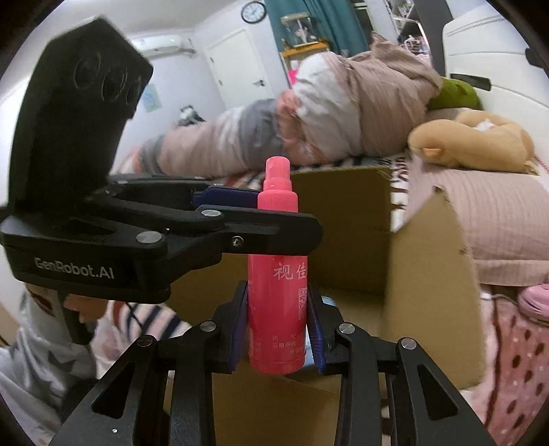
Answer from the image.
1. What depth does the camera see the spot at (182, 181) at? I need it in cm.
It's 12.0 centimetres away.
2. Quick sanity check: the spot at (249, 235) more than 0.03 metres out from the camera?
Yes.
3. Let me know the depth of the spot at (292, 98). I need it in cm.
It's roughly 55.3 centimetres from the lens.
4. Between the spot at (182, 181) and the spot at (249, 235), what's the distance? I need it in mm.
My estimate is 73 millimetres.
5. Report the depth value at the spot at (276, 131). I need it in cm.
That's 60.2 centimetres.
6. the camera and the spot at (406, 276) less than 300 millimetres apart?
Yes.
